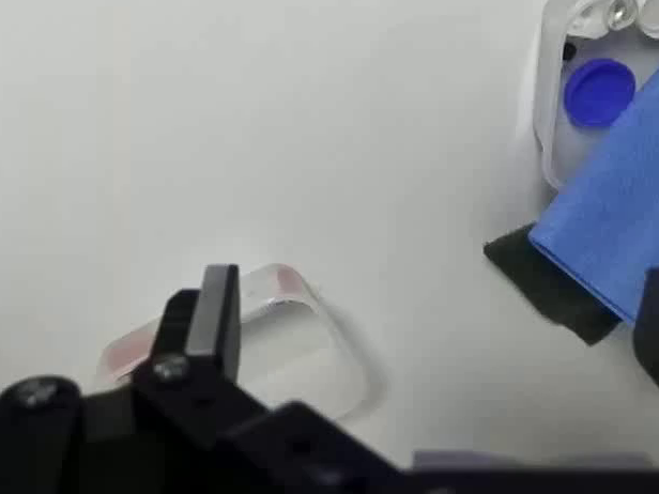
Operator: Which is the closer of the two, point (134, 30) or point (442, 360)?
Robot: point (134, 30)
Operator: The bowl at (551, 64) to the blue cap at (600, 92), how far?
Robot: around 0.036m
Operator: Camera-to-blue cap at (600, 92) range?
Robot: around 0.433m
